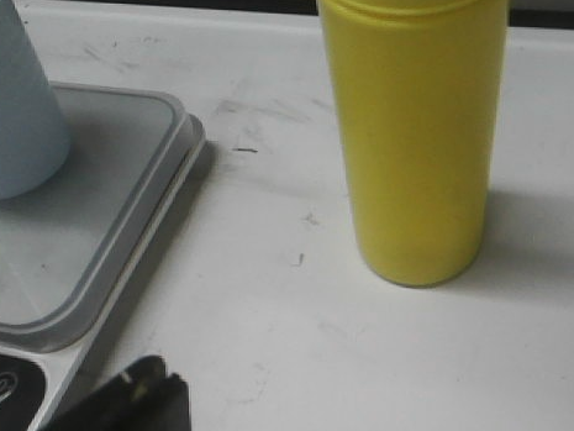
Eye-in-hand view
the cup at column 24, row 126 position wrt fingertips: left by 154 millimeters / up by 20 millimeters / forward by 163 millimeters
the scale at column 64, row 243 forward offset from the fingertips along the tool axis: 151 millimeters
the scale sideways correction: left by 140 millimeters
